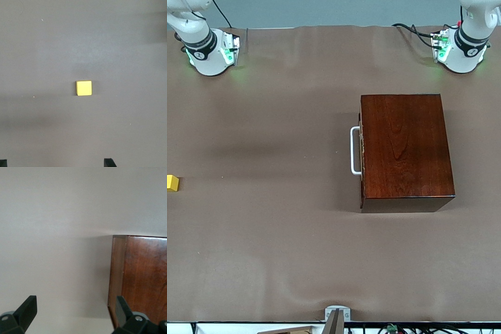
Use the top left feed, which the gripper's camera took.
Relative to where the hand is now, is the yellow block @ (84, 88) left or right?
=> Pretty sure it's right.
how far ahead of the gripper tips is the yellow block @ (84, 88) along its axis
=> 16.4 in in the pointing direction.
